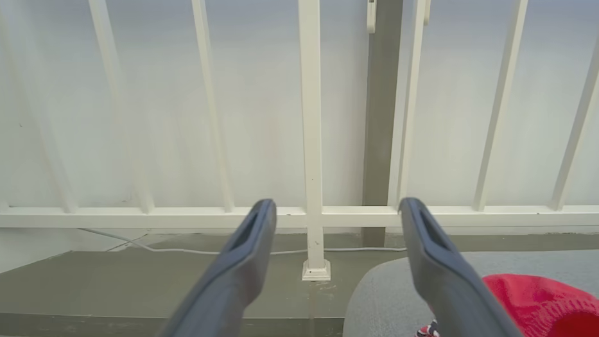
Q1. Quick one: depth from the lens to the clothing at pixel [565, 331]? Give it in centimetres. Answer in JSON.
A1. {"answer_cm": 15.8}

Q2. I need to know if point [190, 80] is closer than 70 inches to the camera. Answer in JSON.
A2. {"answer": true}

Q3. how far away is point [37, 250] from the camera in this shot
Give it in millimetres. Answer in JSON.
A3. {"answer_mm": 923}

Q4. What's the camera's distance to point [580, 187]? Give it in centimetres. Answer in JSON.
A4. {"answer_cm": 88.5}

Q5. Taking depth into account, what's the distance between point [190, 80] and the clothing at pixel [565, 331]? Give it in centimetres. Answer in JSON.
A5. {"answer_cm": 94.3}

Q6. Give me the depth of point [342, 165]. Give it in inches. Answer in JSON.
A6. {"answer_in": 38.3}

